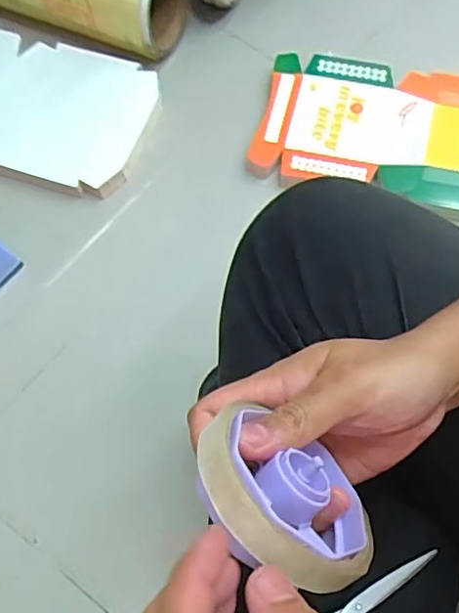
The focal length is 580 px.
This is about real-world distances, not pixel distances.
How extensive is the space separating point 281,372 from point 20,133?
1.947 feet

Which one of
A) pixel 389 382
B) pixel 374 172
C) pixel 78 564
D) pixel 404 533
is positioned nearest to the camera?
pixel 389 382

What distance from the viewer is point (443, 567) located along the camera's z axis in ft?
1.217

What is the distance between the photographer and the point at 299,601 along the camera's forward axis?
17.3 centimetres

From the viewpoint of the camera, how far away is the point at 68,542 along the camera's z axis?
1.749 ft

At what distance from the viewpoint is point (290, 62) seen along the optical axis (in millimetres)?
750

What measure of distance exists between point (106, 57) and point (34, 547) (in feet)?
1.852

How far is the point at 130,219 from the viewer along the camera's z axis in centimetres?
71.7

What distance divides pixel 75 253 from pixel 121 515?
0.307 meters

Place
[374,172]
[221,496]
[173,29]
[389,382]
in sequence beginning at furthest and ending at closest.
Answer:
[173,29] → [374,172] → [389,382] → [221,496]

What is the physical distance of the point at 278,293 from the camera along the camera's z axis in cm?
36.5

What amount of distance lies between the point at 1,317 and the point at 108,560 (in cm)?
30.3

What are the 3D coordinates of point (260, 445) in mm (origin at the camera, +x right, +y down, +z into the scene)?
(13, 57, 231)

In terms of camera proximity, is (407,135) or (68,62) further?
(68,62)

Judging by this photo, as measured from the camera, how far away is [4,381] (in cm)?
67.7

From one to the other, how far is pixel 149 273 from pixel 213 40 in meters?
0.294

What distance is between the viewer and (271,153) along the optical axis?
2.251 ft

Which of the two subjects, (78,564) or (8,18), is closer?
(78,564)

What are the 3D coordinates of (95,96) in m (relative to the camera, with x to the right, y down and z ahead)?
(-0.151, -0.233, 0.769)

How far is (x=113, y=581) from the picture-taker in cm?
51.2

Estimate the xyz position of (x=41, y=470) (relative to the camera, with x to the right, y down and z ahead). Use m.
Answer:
(-0.185, 0.164, 0.574)

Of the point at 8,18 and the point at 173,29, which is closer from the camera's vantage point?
the point at 173,29

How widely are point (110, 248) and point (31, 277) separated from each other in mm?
93
